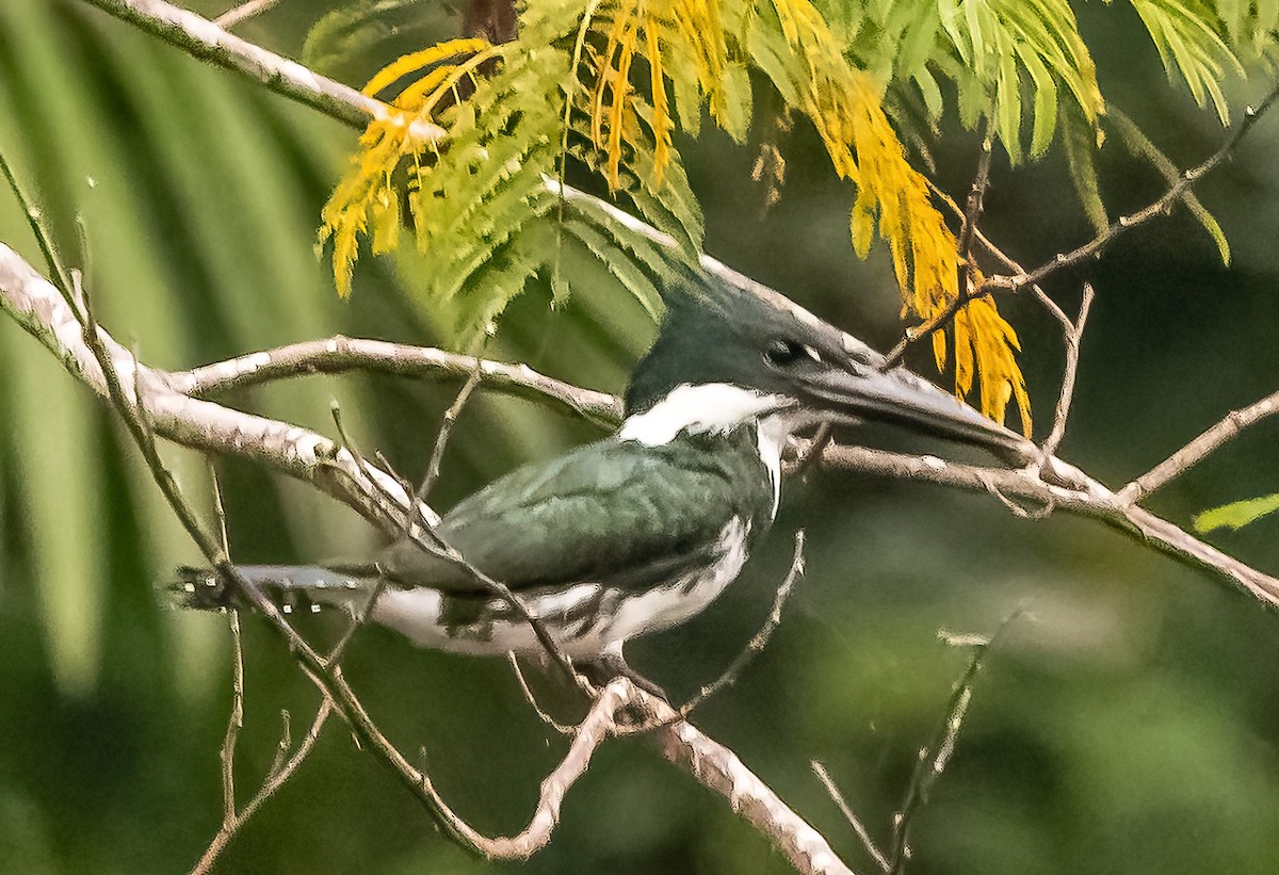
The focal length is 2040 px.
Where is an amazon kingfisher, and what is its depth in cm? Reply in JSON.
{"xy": [635, 487], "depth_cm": 65.9}
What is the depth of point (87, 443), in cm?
67.4
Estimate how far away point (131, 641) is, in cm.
67.5
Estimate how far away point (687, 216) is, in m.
0.678
